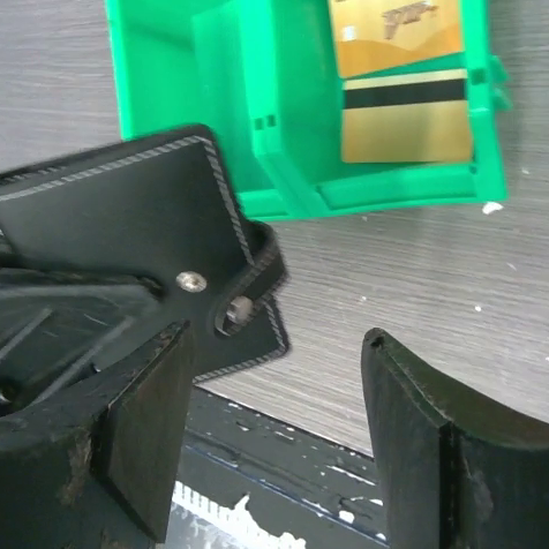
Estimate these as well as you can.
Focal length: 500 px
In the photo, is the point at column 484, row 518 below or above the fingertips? Below.
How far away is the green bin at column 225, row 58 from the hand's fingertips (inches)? 12.0 in.
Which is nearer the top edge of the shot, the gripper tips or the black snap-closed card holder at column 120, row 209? The black snap-closed card holder at column 120, row 209.
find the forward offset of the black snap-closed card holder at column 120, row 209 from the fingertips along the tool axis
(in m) 0.035 m.
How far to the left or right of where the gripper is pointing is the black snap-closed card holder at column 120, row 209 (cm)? 4.8 cm left.
